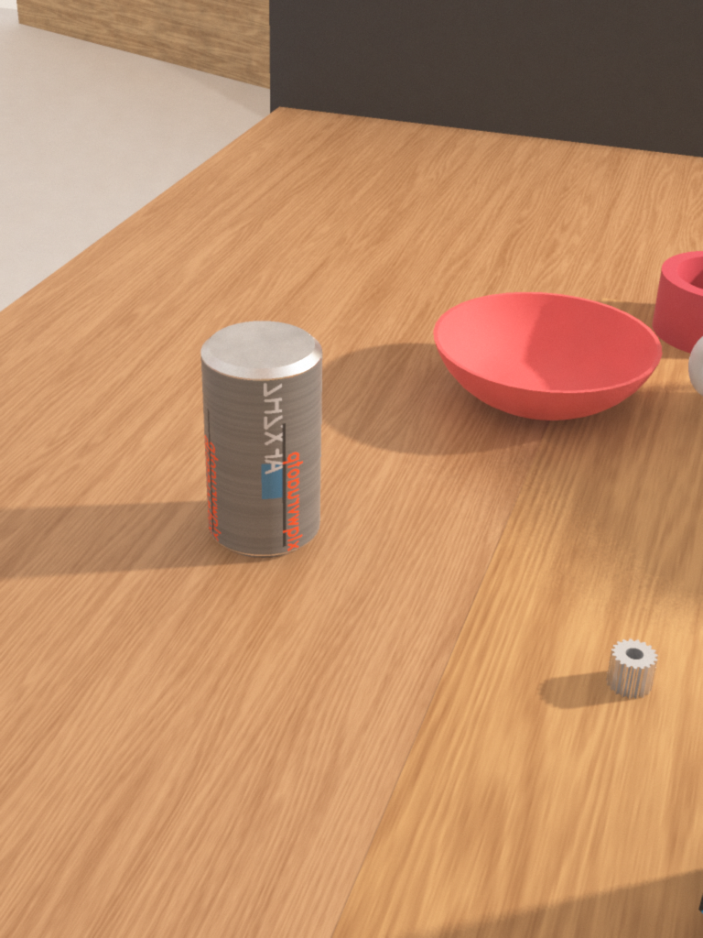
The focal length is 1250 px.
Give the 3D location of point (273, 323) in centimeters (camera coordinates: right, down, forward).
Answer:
(-4.4, -8.1, 69.8)

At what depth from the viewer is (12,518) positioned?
0.744m

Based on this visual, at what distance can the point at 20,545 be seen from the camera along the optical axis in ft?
2.364

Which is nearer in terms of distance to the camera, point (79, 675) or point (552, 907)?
point (552, 907)

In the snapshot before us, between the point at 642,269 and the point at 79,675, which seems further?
the point at 642,269

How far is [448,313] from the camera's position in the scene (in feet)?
2.948

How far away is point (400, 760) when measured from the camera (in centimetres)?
58.3

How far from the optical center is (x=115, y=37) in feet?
16.643

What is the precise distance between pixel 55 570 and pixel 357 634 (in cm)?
17.7

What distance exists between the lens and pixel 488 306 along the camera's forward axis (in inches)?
36.44

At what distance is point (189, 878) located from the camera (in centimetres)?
52.2

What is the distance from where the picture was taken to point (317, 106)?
147.2 cm

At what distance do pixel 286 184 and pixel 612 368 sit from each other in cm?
48.7

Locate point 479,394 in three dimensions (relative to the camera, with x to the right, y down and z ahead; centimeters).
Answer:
(8.6, -5.0, 83.5)

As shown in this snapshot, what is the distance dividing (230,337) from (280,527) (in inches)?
4.33

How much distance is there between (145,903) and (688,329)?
621mm

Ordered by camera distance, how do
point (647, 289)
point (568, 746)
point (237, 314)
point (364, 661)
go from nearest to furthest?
point (568, 746) < point (364, 661) < point (237, 314) < point (647, 289)
